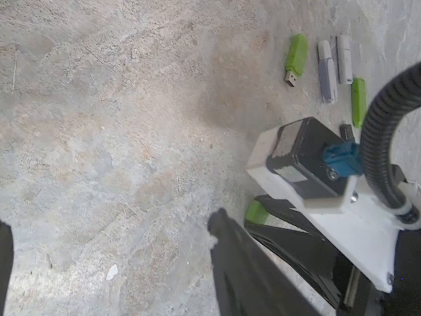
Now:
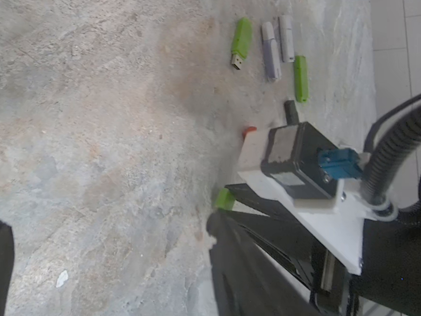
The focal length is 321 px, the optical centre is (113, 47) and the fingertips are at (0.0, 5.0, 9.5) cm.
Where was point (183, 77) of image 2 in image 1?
[235, 89]
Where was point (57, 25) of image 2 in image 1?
[119, 28]
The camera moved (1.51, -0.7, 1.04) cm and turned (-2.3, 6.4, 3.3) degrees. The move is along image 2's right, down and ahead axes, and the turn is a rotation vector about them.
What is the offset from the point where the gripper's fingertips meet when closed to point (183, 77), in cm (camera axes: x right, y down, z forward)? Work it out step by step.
In image 1: (235, 89)
Lens distortion: small
Corrected for the turn = (235, 89) rotated by (2.3, -6.4, -3.3) degrees = (197, 69)
Parallax in x = 197 - 183 = 14 px
Pixels from centre = 197 - 113 = 84 px
Depth = (focal length * move right - pixels from centre * move ahead) / parallax = (321 * 1.51 - 84 * 1.04) / 14 = (484.71 - 87.36) / 14 = 397.35 / 14 = 28.4 cm
Right of the camera ≈ 6.2 cm
Down from the camera ≈ 2.5 cm
From the fingertips = (right, down, depth) - fingertips = (6.2, 2.5, 28.4) - (0.0, 5.0, 9.5) = (6.2, -2.5, 18.9) cm
If I closed now, would that point be between the fingertips? no
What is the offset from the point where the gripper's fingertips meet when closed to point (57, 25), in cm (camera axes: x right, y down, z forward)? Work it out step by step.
In image 1: (119, 28)
Lens distortion: small
Corrected for the turn = (119, 28) rotated by (2.3, -6.4, -3.3) degrees = (82, 16)
Parallax in x = 82 - 57 = 25 px
Pixels from centre = 82 - 113 = -31 px
Depth = (focal length * move right - pixels from centre * move ahead) / parallax = (321 * 1.51 - (-31) * 1.04) / 25 = (484.71 - (-32.24)) / 25 = 516.95 / 25 = 20.7 cm
Right of the camera = (x - centre x) * depth / focal length = (57 - 113) * 20.7 / 321 = -3.6 cm
Down from the camera = (y - centre y) * depth / focal length = (25 - 47) * 20.7 / 321 = -1.4 cm
From the fingertips = (right, down, depth) - fingertips = (-3.6, -1.4, 20.7) - (0.0, 5.0, 9.5) = (-3.6, -6.4, 11.2) cm
If I closed now, would that point be between the fingertips? no
